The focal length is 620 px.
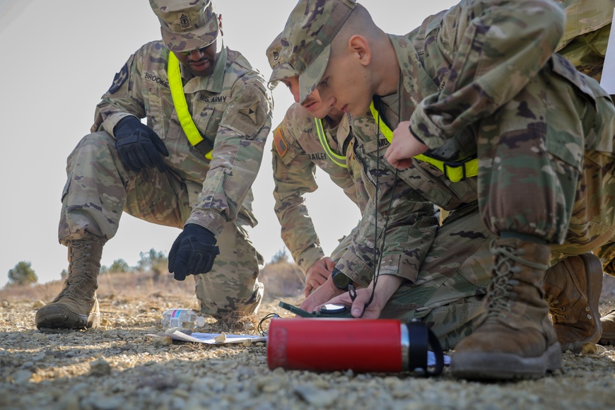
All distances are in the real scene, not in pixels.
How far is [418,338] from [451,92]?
90 cm

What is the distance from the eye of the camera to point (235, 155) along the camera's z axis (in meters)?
4.22

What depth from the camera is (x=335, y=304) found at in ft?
8.94

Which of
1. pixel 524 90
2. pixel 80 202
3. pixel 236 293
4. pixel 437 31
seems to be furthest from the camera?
pixel 236 293

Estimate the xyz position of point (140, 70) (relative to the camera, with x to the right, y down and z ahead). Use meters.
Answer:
(-1.31, -1.05, 4.84)

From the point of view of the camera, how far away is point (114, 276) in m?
11.2

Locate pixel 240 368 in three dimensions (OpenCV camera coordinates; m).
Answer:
(-0.24, 0.60, 2.26)

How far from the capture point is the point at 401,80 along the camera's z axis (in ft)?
9.57

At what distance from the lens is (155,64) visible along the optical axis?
15.4 feet

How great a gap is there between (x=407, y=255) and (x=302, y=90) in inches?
37.3

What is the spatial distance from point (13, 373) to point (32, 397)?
1.50ft

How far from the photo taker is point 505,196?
2.13m

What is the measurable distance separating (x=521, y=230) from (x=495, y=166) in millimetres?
249

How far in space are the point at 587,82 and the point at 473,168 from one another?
575 millimetres

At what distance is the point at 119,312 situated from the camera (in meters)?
5.59

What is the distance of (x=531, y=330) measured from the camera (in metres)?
2.07

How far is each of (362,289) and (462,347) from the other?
0.90 m

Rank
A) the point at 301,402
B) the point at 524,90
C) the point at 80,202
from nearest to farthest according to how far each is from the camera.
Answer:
the point at 301,402
the point at 524,90
the point at 80,202

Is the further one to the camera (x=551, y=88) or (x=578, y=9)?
(x=578, y=9)

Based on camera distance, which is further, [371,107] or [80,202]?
[80,202]

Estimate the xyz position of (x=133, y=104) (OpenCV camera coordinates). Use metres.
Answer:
(-1.37, -0.79, 4.87)

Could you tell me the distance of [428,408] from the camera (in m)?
1.54

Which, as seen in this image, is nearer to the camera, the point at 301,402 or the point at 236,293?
the point at 301,402
